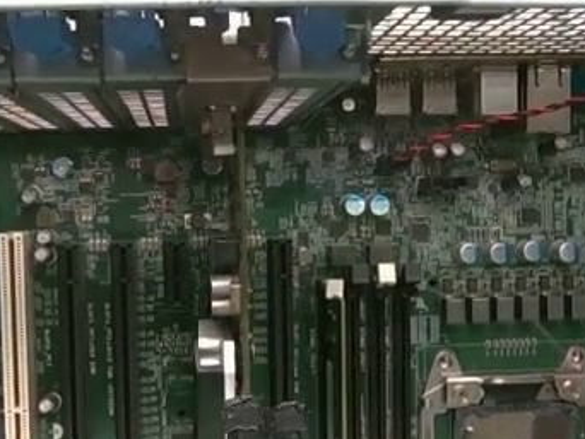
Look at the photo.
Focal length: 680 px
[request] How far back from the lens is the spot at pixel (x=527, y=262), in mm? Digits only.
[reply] 286
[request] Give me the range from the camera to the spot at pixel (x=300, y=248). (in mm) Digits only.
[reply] 271
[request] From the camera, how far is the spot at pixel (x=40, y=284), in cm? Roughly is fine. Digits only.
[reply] 26
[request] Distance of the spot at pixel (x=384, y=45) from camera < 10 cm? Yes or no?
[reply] no
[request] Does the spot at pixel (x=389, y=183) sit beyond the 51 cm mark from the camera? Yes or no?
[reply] no
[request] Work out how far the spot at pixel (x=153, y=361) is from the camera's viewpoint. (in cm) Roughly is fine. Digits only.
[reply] 26
